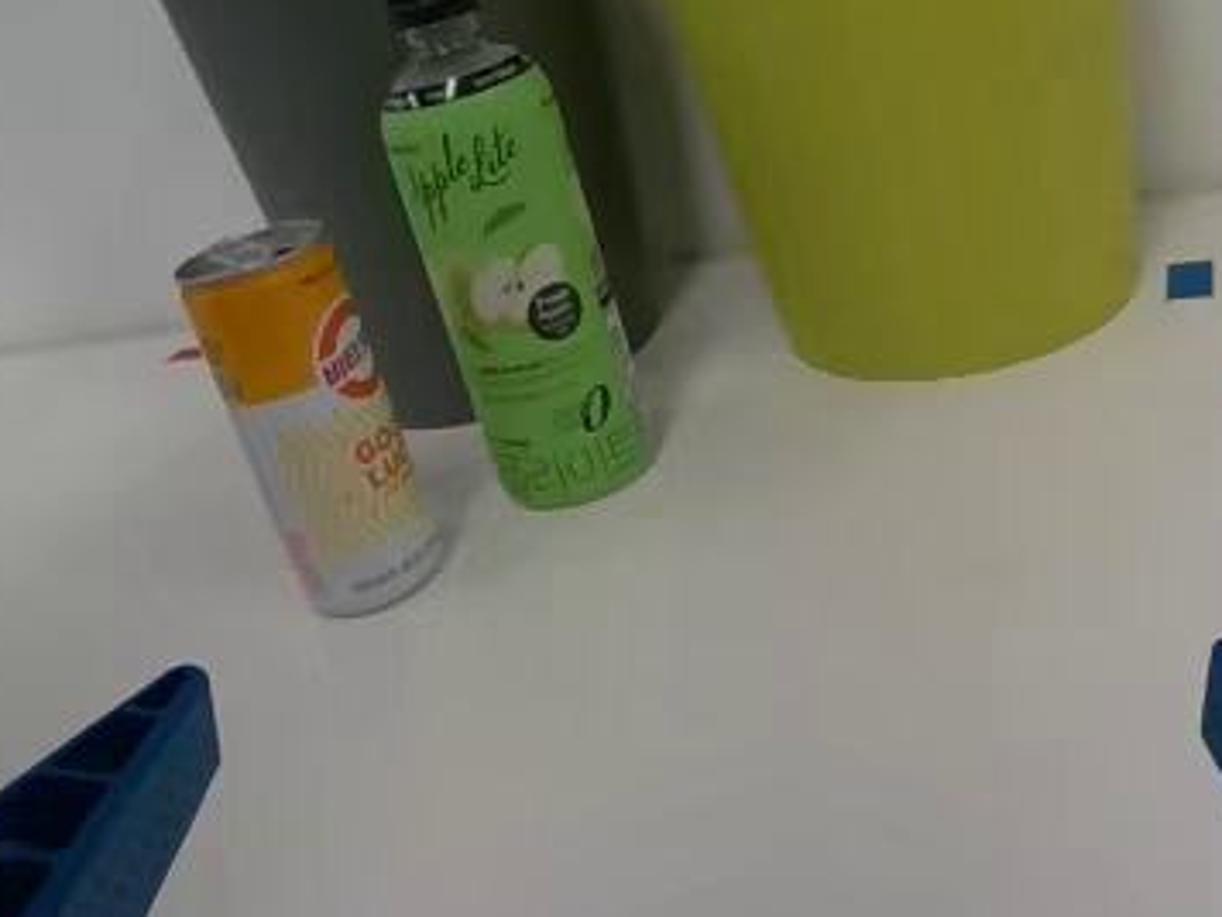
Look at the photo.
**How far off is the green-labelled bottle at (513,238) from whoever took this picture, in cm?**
47.4 centimeters.

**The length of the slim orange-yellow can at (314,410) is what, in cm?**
13.8 centimeters.

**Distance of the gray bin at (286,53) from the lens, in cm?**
52.8 centimeters.

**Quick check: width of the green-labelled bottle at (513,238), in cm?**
6.1 centimeters.

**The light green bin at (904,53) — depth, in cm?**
47.9 centimeters.

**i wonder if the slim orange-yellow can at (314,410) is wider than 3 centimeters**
Yes.

